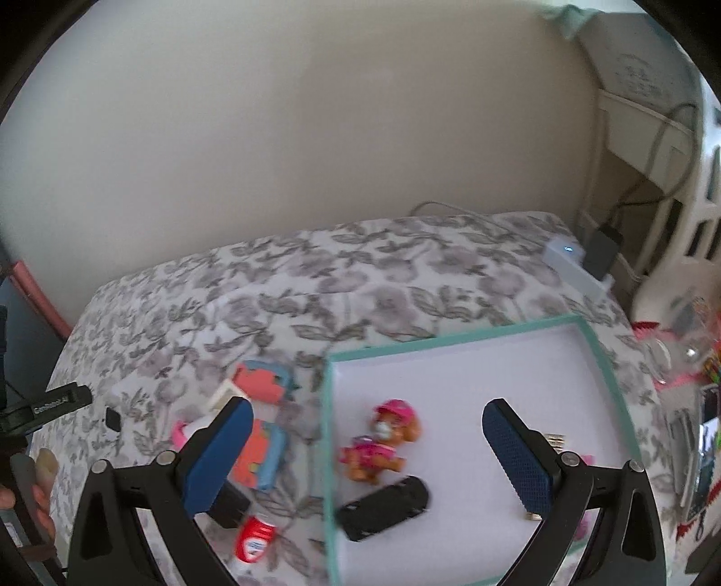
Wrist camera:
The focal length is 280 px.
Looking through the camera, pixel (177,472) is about 5.6 centimetres away.
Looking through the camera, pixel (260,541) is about 17.0 centimetres away.
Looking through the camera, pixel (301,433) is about 25.3 centimetres away.
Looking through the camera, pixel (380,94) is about 33.1 centimetres away.
